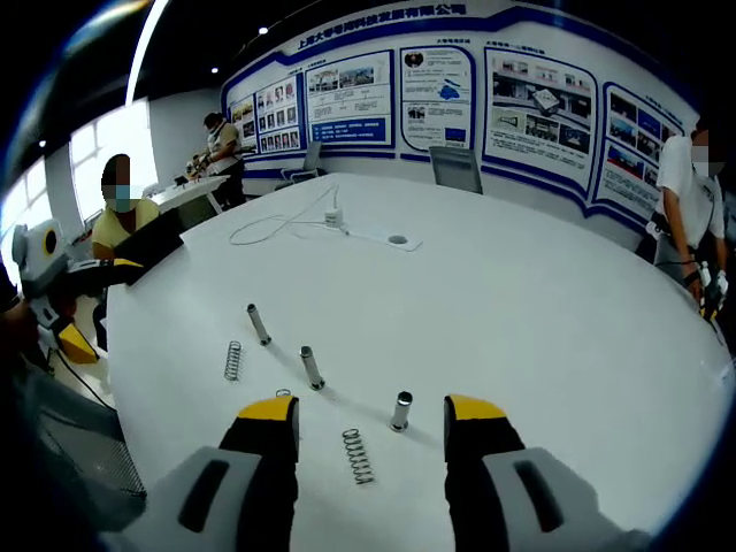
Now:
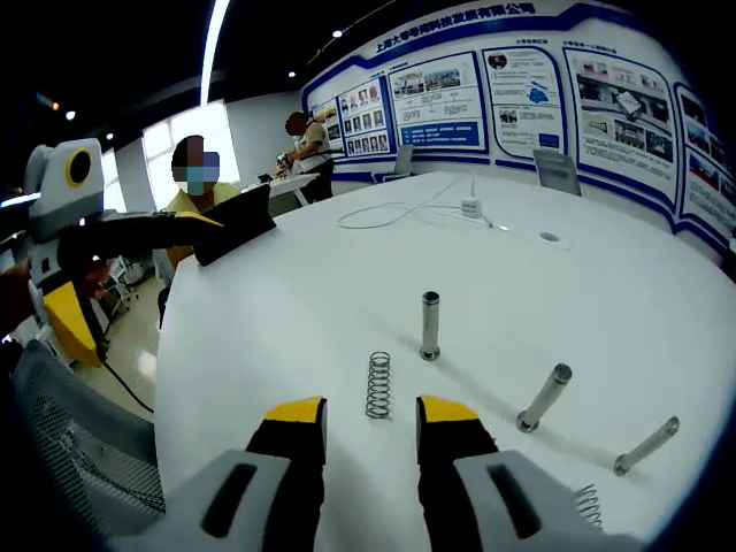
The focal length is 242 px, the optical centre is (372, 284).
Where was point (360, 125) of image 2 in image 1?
[274, 122]
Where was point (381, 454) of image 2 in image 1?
[232, 401]
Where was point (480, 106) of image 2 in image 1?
[389, 102]
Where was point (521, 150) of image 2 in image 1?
[426, 144]
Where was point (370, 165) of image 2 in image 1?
[281, 161]
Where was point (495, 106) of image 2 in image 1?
[404, 102]
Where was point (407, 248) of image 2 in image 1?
[272, 262]
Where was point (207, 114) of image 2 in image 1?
[131, 115]
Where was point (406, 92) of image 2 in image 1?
[320, 89]
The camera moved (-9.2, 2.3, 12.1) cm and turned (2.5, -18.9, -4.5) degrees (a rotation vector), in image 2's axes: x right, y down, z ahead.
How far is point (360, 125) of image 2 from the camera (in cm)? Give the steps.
Same point in image 1: (274, 122)
Lens distortion: too large to triangulate
Depth by eye ≈ 286.5 cm
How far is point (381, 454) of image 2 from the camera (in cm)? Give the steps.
Same point in image 1: (232, 401)
Lens distortion: too large to triangulate
Depth by eye ≈ 12.2 cm
